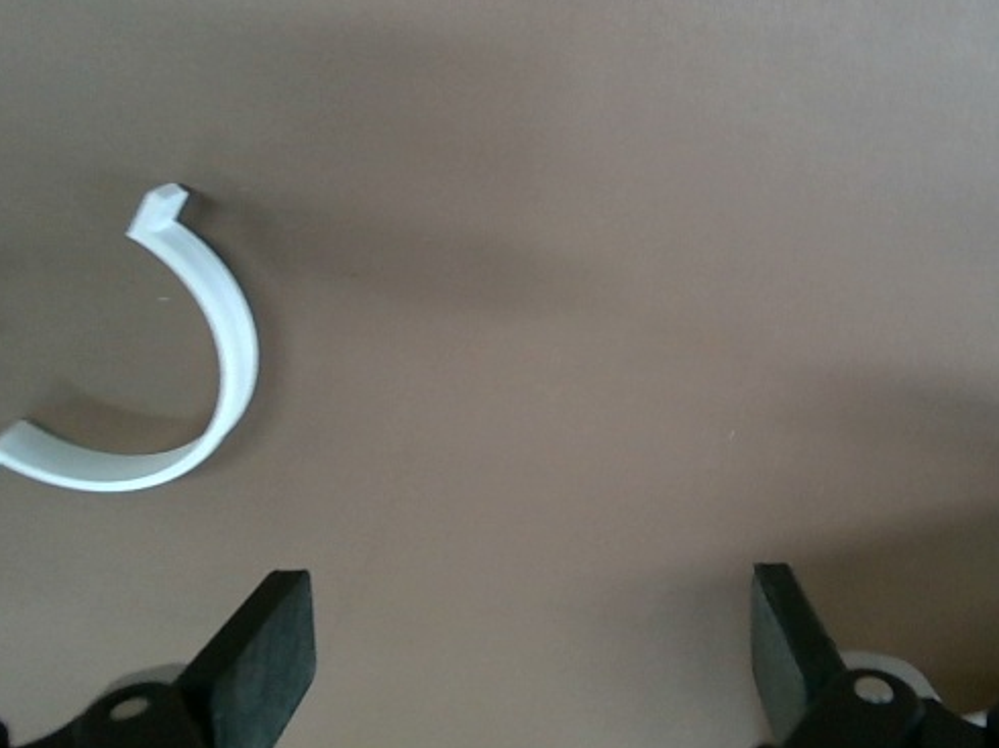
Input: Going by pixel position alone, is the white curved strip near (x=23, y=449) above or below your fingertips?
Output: Above
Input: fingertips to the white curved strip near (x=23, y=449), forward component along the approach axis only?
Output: 252 millimetres
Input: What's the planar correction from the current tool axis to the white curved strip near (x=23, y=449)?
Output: Left by 291 millimetres and down by 46 millimetres
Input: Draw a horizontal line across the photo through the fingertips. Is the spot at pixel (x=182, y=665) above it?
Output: No
